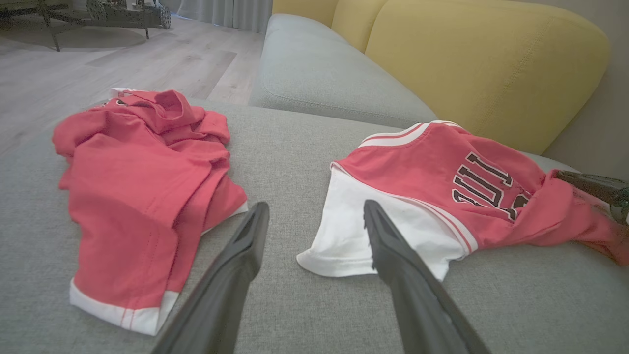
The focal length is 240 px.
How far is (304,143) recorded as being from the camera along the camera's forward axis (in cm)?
32.0

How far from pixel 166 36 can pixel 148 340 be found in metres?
2.708

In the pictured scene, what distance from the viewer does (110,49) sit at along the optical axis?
1.538 m

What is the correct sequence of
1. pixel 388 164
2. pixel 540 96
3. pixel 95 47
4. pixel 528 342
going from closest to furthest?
pixel 528 342
pixel 388 164
pixel 540 96
pixel 95 47

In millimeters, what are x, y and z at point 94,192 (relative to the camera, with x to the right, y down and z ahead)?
(-135, 3, 141)

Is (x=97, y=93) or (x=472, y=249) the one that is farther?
(x=97, y=93)

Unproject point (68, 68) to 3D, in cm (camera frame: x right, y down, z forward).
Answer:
(-131.1, -63.3, 119.4)

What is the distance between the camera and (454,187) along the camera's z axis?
27.9 cm

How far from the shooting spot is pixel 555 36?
1.700ft

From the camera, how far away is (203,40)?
7.372 feet

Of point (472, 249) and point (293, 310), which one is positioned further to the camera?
point (472, 249)

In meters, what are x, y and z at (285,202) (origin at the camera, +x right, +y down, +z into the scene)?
(-0.028, 0.014, 0.226)

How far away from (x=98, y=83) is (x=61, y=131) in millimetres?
1399

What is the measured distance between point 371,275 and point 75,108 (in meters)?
1.327

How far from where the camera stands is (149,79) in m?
1.287

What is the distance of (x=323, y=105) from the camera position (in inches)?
23.46

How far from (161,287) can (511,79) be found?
0.798 meters

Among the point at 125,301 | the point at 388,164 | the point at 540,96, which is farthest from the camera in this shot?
the point at 540,96

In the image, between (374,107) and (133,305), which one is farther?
(374,107)

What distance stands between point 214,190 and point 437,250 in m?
0.184

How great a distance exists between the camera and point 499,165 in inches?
11.93

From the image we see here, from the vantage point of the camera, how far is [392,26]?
1176 mm

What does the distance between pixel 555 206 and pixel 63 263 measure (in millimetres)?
439
